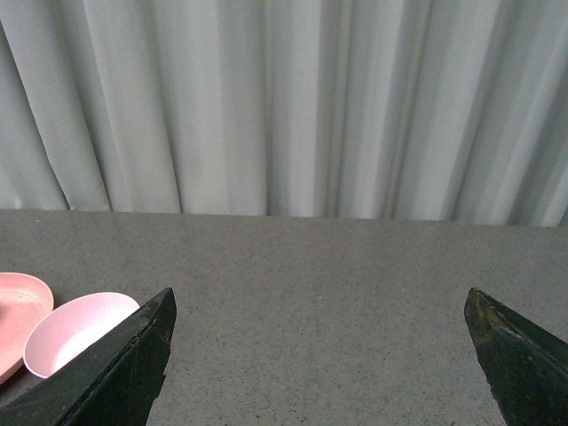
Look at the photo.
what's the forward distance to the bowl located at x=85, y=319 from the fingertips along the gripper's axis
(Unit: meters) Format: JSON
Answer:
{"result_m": 0.242}
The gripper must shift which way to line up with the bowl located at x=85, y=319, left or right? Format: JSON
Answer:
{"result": "left"}
